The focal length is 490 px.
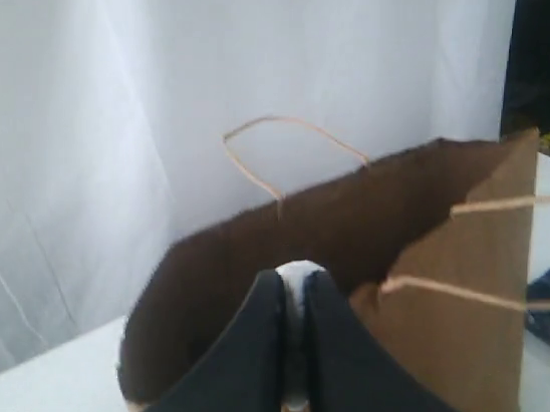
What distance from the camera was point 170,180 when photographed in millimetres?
648

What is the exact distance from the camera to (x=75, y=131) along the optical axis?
57.1 centimetres

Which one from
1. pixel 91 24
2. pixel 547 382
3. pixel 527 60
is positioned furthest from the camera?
pixel 527 60

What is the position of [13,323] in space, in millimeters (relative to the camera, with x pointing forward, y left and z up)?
(647, 328, -146)

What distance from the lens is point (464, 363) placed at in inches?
11.38

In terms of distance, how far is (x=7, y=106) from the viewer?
52.9cm

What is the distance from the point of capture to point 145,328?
222mm

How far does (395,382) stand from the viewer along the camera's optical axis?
7.4 cm

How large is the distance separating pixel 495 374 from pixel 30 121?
506 mm

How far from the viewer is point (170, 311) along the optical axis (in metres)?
0.24

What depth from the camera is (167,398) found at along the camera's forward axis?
0.07m

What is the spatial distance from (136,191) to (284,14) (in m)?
0.29

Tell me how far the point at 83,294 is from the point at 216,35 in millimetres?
379

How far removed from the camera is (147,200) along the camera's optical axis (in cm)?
64.8

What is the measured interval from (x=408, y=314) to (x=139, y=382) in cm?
12.3

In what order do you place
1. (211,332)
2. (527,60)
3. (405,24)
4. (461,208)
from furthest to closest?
1. (527,60)
2. (405,24)
3. (211,332)
4. (461,208)

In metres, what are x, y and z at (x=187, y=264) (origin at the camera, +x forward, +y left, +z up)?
(0.257, 0.045, -0.030)

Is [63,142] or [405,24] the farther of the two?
[405,24]

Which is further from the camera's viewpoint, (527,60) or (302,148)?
(527,60)

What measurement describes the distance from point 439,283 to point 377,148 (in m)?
0.56

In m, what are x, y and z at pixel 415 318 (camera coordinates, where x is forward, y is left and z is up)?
(0.241, -0.067, -0.054)

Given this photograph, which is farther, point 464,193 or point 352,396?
point 464,193

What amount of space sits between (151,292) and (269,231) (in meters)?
0.08
